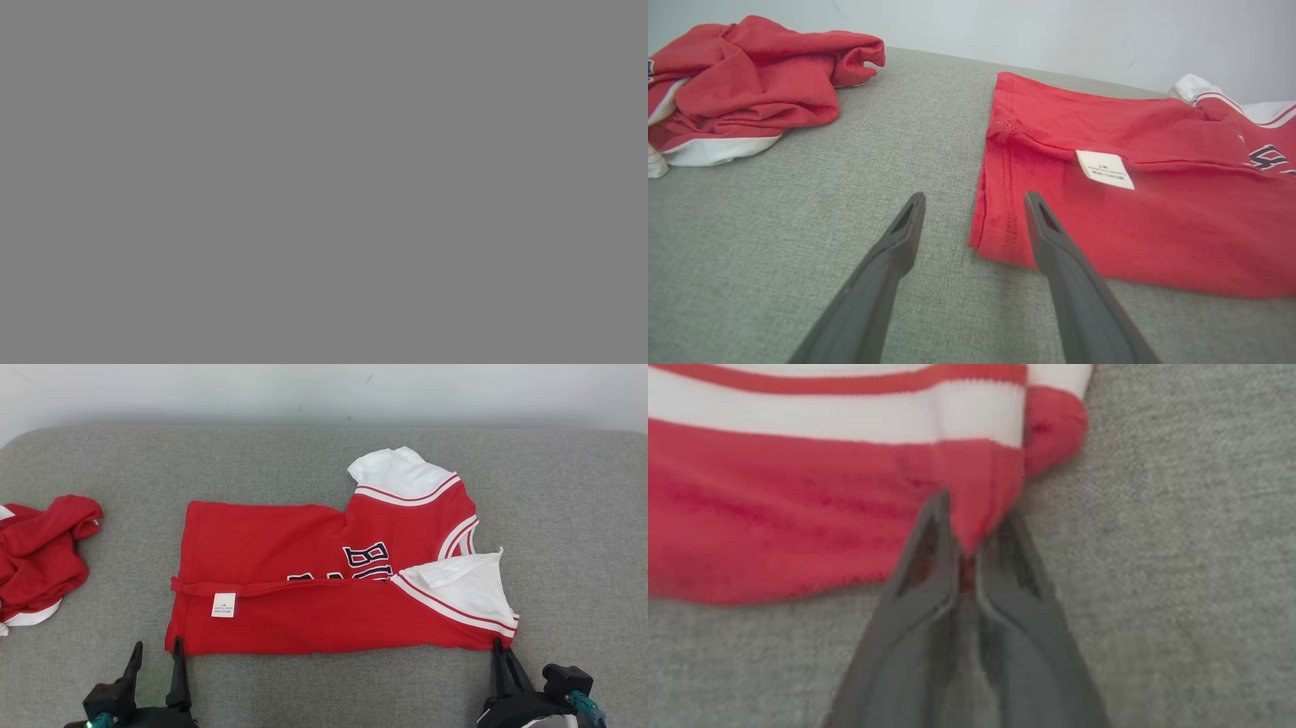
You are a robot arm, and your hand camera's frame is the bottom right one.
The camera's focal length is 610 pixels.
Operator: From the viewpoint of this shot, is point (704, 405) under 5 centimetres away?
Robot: no
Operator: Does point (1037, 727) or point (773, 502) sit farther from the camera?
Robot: point (773, 502)
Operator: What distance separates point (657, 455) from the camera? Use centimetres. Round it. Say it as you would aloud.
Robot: eleven centimetres
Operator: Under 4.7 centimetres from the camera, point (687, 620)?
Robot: no
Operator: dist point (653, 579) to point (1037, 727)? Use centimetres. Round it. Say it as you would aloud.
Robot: seven centimetres
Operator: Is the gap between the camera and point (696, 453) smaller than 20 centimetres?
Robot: yes
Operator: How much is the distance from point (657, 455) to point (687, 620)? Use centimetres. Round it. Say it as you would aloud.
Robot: three centimetres
